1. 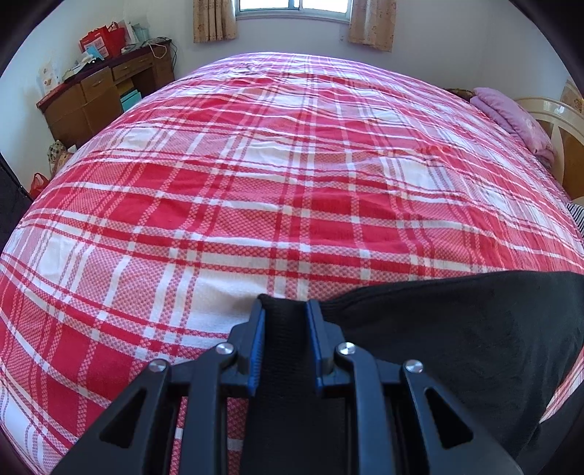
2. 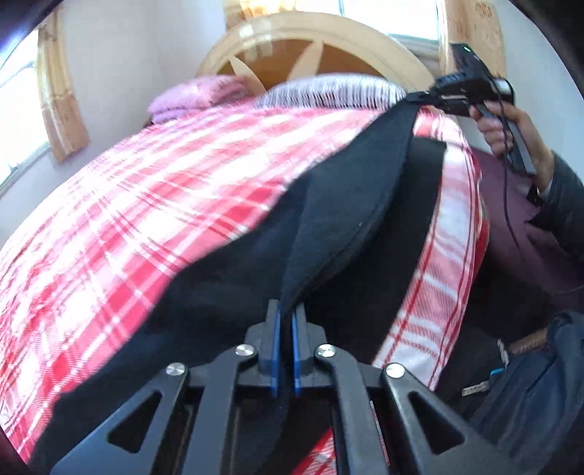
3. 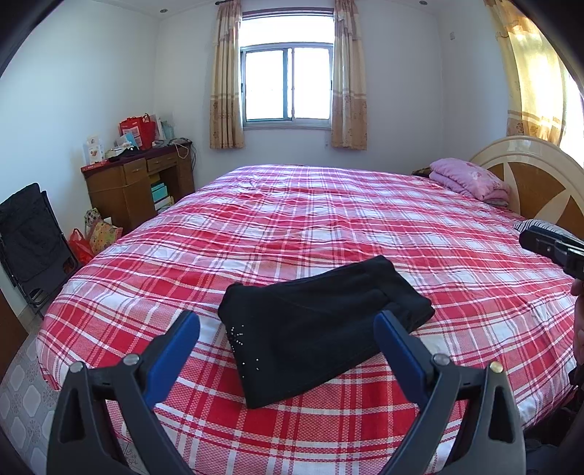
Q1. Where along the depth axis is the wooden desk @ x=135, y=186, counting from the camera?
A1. 145 centimeters

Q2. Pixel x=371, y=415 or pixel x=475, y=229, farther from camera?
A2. pixel x=475, y=229

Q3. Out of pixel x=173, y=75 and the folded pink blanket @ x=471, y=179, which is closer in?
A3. the folded pink blanket @ x=471, y=179

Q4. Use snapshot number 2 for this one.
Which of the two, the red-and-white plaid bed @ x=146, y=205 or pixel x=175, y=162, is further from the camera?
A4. pixel x=175, y=162

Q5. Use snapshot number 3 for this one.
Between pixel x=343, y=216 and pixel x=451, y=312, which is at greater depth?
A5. pixel x=343, y=216

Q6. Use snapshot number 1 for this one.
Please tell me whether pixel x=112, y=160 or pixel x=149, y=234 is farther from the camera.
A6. pixel x=112, y=160

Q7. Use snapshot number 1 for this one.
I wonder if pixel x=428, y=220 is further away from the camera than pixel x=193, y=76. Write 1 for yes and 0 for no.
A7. 0

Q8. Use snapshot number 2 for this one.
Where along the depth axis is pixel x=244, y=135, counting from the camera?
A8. 52 centimeters

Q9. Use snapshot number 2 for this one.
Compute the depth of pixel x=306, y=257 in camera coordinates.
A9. 14 centimeters

